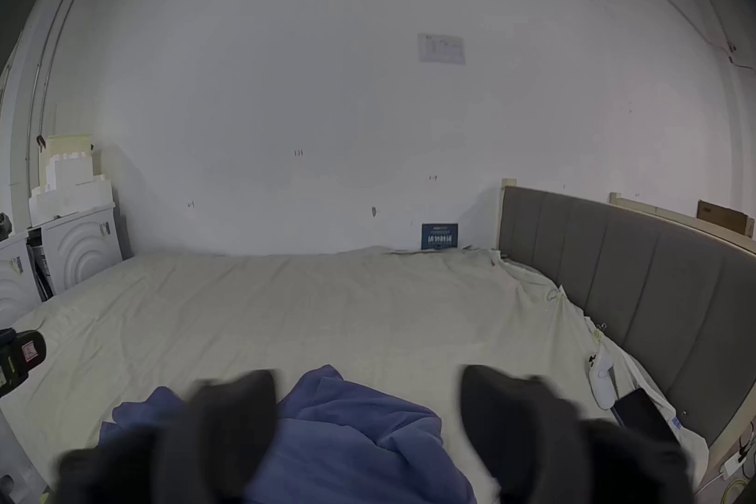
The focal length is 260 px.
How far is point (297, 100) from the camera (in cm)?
103.6
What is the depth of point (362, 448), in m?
0.290
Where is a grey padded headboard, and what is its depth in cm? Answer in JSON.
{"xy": [602, 258], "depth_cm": 46.4}
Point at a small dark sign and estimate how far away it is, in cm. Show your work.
Pixel: (435, 236)
Endpoints: (421, 237), (457, 236)
Apparent size = sqrt((457 - 421)**2 + (237 - 236)**2) = 36 px
True size ~ 17.5 cm
Depth = focal length * true size / apparent size = 260 * 17.5 / 36 = 126.4 cm
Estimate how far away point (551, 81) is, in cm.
96.2
